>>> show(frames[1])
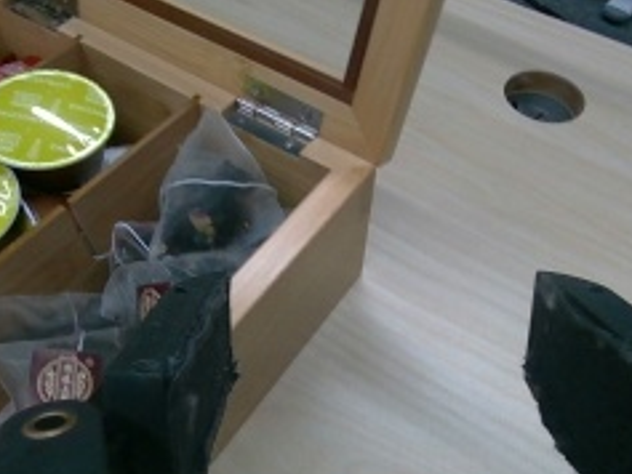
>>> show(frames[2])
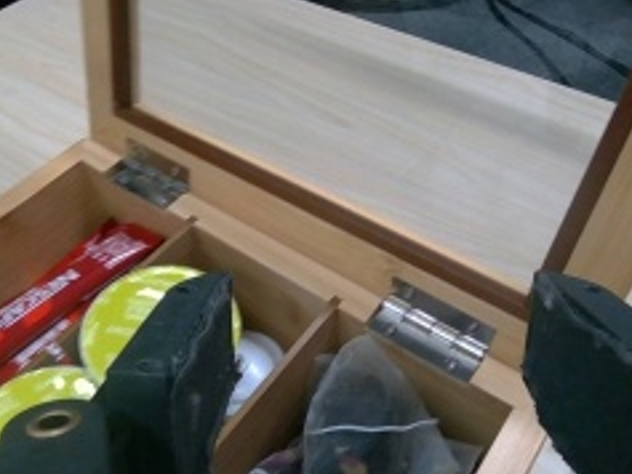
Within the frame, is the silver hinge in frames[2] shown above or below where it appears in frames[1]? Below.
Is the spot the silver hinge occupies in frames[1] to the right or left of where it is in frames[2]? Left.
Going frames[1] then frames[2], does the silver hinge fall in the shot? Yes.
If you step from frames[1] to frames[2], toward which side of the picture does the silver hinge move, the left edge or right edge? Right edge.
